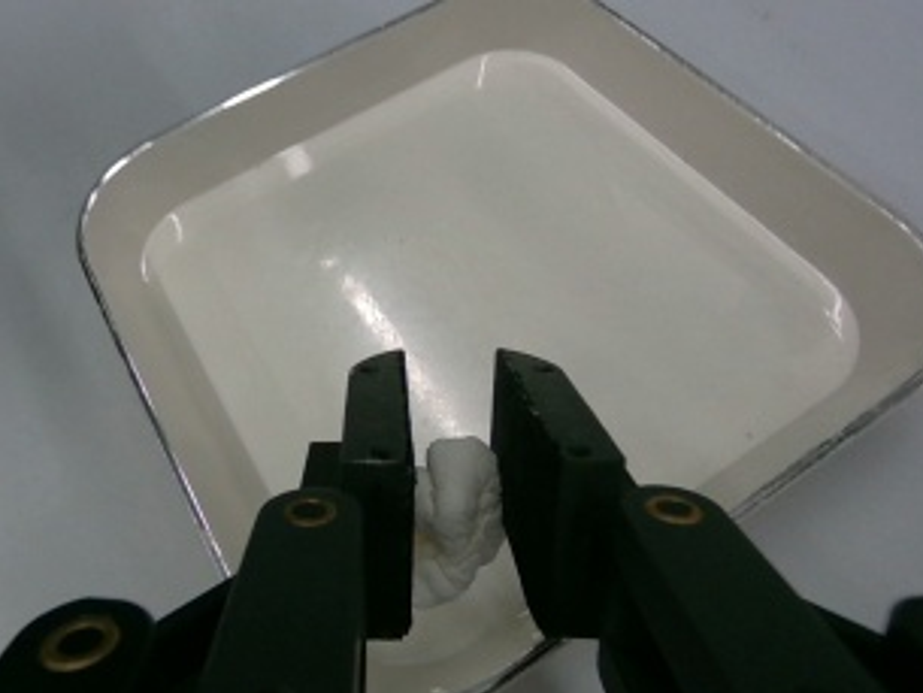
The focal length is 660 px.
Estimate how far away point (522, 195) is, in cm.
16.8
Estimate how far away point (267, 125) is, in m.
0.18
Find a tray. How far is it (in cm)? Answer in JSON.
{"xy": [494, 186], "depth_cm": 17.1}
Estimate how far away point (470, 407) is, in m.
0.14
